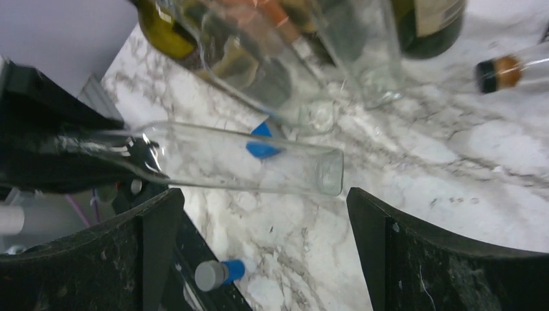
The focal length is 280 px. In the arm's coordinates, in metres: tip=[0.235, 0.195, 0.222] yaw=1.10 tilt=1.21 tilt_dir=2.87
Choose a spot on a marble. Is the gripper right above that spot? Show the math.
Marble: at (447, 149)
Where the gripper would land: (355, 218)
Error right in the image ≈ 0.103 m
Error up in the image ≈ 0.067 m
Image right, in the arm's axes = (cos(yaw), sin(yaw)) = (cos(1.10), sin(1.10)) = (0.454, 0.891)
Image up, in the arm's axes = (-sin(yaw), cos(yaw)) = (-0.891, 0.454)
Move = error right × image right + error up × image up = 0.103 × (0.454, 0.891) + 0.067 × (-0.891, 0.454) = (-0.013, 0.122) m
Target = tip + move = (0.235, 0.195) + (-0.013, 0.122) = (0.222, 0.317) m
Distance to move = √((-0.013)² + 0.122²) = 0.123 m
Lined up (within 0.02 m)? 0.123 ≥ 0.02, so no
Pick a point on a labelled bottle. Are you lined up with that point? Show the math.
Labelled bottle: at (519, 68)
Where the gripper would land: (355, 218)
Error right in the image ≈ 0.158 m
Error up in the image ≈ 0.107 m
Image right, in the arm's axes = (cos(yaw), sin(yaw)) = (cos(1.10), sin(1.10)) = (0.454, 0.891)
Image up, in the arm's axes = (-sin(yaw), cos(yaw)) = (-0.891, 0.454)
Move = error right × image right + error up × image up = 0.158 × (0.454, 0.891) + 0.107 × (-0.891, 0.454) = (-0.024, 0.189) m
Target = tip + move = (0.235, 0.195) + (-0.024, 0.189) = (0.211, 0.384) m
Distance to move = √((-0.024)² + 0.189²) = 0.191 m
Lined up (within 0.02 m)? 0.191 ≥ 0.02, so no
